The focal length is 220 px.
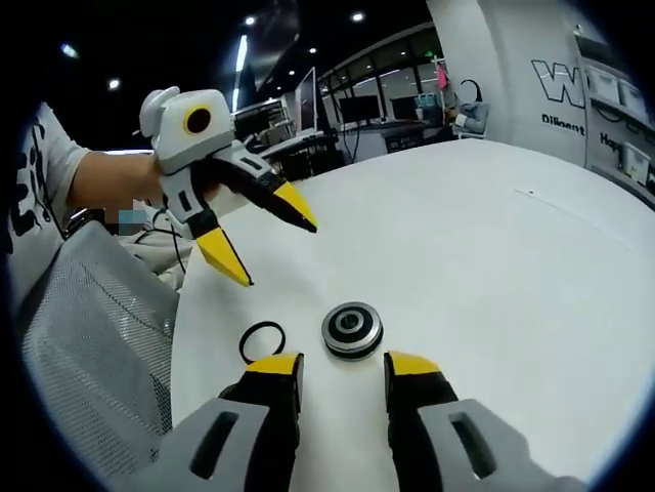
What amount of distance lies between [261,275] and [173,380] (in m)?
0.163

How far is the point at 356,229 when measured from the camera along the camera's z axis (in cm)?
28.8

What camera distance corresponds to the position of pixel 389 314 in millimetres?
163

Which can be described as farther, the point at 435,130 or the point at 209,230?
the point at 435,130

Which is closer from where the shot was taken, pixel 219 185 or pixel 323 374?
pixel 323 374

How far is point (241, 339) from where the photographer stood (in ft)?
0.559

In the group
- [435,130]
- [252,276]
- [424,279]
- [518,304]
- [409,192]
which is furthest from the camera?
[435,130]

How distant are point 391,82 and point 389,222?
3663mm

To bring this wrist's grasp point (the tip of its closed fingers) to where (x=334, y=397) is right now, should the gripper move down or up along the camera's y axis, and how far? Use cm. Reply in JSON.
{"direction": "down", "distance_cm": 3.1}

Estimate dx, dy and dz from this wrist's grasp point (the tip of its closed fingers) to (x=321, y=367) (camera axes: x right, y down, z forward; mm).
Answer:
(-15, 20, 12)

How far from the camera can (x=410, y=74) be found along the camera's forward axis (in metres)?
2.299

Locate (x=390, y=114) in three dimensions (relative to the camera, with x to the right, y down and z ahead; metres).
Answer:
(0.846, -2.190, 2.888)

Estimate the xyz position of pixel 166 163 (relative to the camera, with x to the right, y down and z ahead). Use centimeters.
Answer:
(-14.3, -7.3, 12.7)

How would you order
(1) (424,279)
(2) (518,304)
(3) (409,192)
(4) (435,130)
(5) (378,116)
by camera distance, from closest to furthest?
1. (2) (518,304)
2. (1) (424,279)
3. (3) (409,192)
4. (4) (435,130)
5. (5) (378,116)

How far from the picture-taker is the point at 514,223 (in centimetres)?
21.4

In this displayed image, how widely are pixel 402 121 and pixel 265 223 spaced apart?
2340 mm

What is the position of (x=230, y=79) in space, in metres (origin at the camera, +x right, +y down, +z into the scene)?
(-1.860, -3.001, 2.530)

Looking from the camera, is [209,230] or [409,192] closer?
[209,230]

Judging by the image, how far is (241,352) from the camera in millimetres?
159

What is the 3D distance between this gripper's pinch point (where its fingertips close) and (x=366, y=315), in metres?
0.031

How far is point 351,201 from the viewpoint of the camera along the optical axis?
37.4 cm

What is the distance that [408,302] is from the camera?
168mm

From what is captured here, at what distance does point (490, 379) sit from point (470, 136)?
1966mm

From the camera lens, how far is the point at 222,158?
168 millimetres

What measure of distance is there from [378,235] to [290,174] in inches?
118.56

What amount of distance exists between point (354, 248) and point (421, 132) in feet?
6.935

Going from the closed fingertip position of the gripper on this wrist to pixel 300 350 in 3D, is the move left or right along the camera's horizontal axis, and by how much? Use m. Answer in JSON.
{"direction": "left", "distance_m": 0.032}
